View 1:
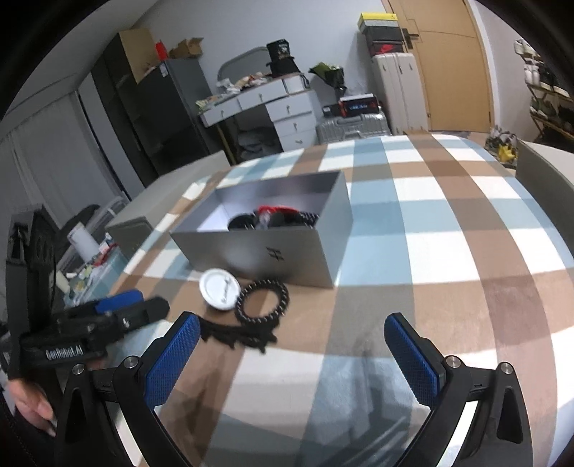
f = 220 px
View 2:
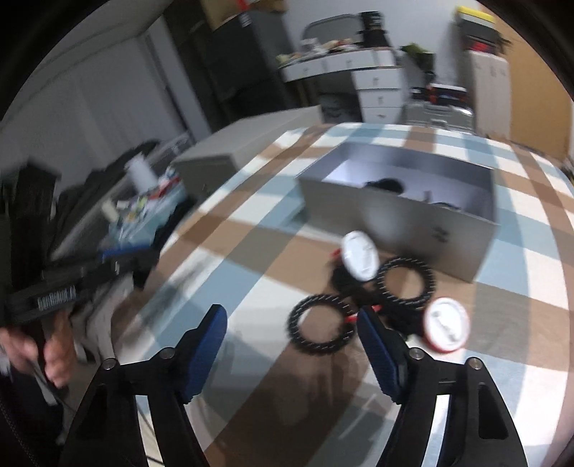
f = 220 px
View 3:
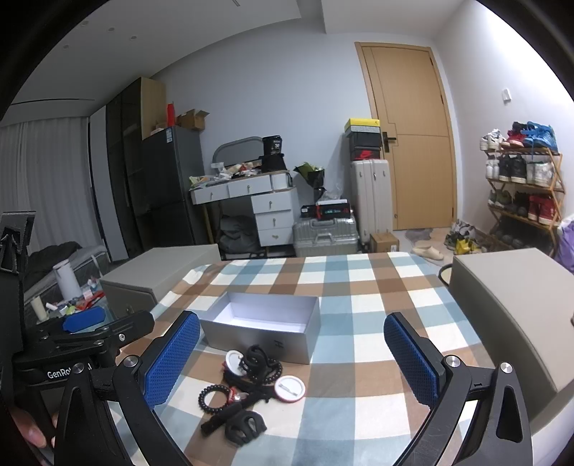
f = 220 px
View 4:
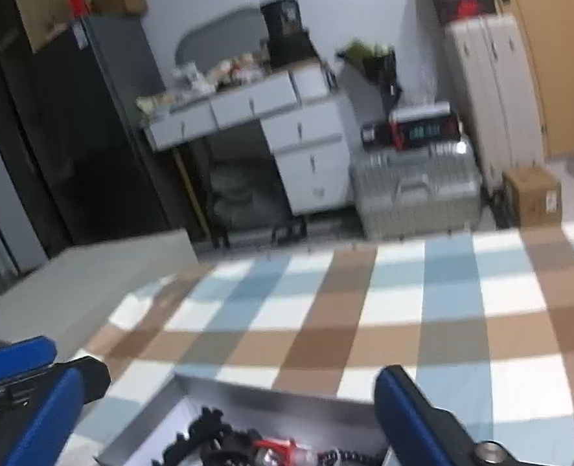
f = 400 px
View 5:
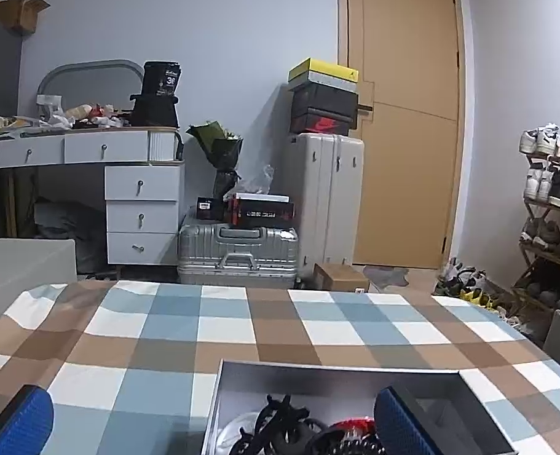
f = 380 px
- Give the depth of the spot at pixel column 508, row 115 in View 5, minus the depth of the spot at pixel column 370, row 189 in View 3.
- 0.326 m.
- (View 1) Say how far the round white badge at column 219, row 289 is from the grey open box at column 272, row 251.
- 0.067 m.
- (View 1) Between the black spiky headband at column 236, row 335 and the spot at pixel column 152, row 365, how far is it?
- 0.107 m.
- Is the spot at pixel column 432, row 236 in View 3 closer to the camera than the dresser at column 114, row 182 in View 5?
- No.
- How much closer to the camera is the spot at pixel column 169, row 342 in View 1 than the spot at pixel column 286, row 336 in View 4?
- 0.330 m.
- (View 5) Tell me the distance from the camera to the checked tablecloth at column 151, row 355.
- 0.343 m.
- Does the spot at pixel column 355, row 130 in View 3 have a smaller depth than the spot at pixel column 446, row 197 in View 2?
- No.
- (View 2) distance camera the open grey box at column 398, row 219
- 0.160 m.
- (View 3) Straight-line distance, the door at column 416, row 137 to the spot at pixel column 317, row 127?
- 1.033 m.
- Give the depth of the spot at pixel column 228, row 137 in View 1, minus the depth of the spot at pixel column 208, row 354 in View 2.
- 1.828 m.
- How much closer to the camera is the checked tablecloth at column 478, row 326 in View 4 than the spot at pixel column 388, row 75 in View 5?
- 1.832 m.
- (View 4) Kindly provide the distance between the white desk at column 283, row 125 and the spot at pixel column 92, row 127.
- 1.078 m.
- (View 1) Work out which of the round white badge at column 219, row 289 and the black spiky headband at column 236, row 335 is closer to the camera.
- The black spiky headband.
